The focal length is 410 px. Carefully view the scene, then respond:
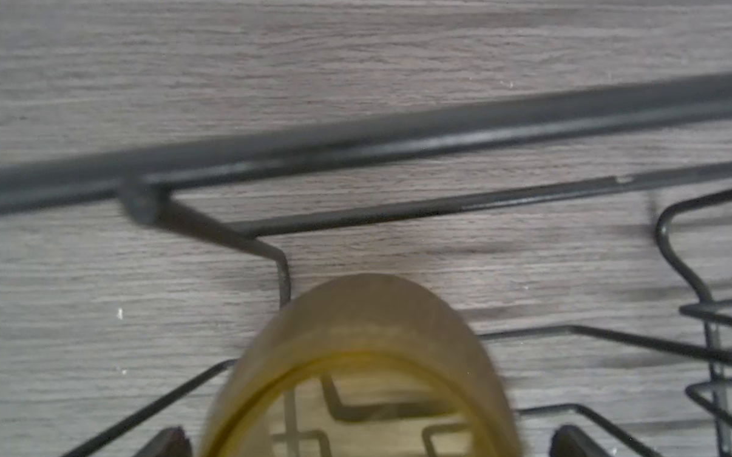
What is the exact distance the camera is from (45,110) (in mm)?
159

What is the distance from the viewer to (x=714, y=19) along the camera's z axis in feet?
0.544

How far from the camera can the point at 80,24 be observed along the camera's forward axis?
0.160m

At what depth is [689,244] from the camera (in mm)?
162

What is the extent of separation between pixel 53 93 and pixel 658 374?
0.857 ft

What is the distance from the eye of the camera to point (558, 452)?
3.55 inches

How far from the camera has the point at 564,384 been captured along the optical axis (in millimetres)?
162

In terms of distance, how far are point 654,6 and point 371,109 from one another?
12.3cm

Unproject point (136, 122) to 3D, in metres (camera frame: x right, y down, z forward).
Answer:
(-0.091, -0.040, 0.160)

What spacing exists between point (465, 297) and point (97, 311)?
0.145 meters

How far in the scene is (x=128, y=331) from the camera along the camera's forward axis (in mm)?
161

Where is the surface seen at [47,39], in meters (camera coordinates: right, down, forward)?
(-0.126, -0.070, 0.159)

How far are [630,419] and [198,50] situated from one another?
0.220 meters

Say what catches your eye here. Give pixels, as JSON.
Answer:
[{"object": "amber tumbler", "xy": [360, 326]}]

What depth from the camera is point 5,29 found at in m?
0.159
